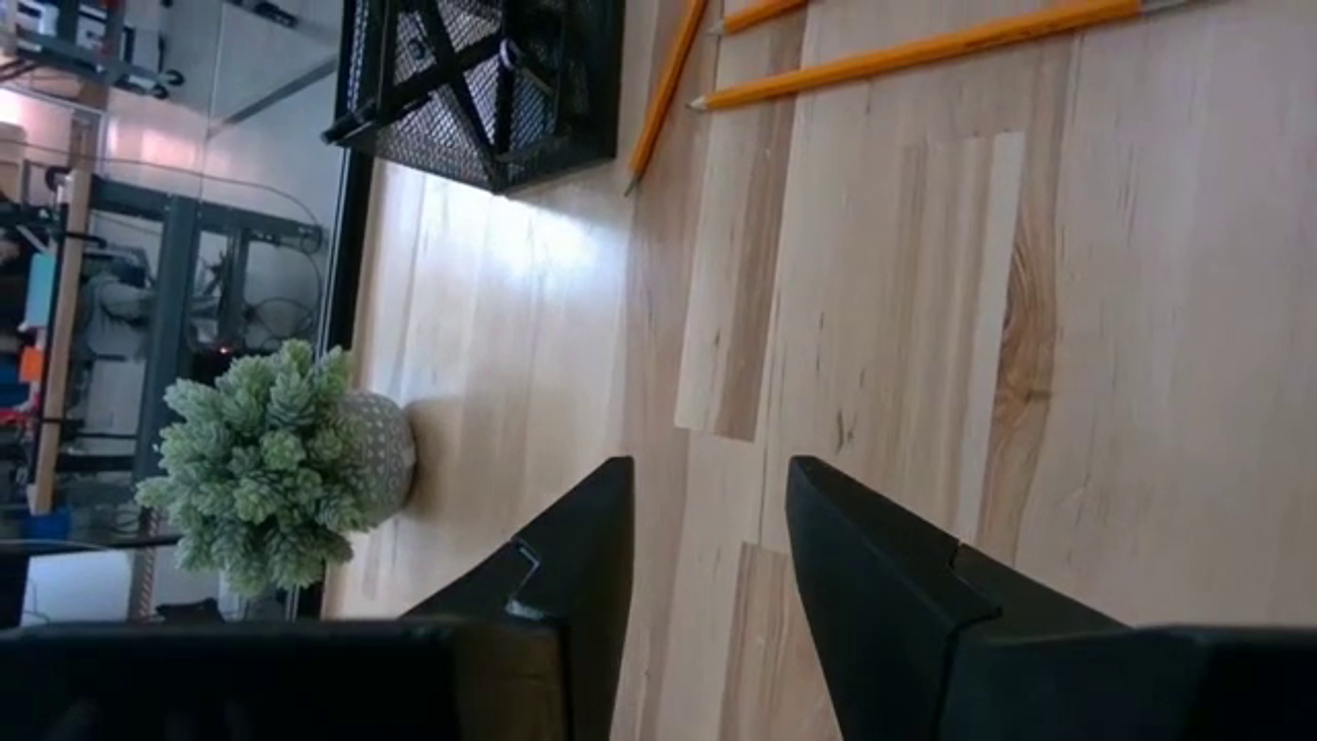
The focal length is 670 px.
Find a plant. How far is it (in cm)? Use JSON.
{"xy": [262, 490], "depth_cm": 35.7}
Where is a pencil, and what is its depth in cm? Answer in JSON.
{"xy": [684, 42], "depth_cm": 30.2}
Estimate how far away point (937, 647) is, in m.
0.061
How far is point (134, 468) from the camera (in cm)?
274.2
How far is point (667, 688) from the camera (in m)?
0.280
